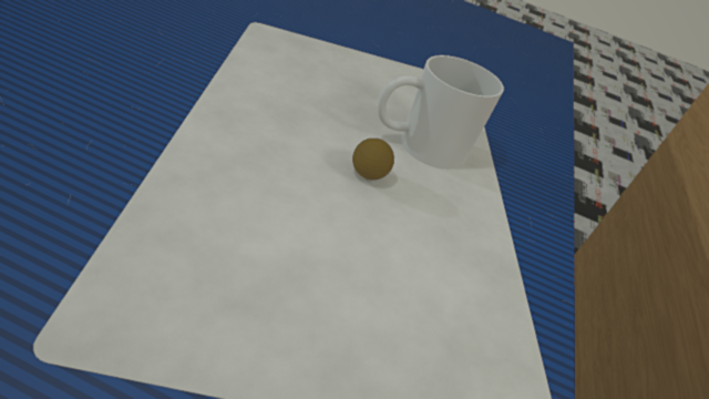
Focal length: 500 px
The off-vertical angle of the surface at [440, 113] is 2 degrees.
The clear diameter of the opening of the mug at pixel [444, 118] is 83mm.
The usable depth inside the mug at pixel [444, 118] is 93mm.
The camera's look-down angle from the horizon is 38 degrees.
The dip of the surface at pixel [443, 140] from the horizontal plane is 88 degrees.
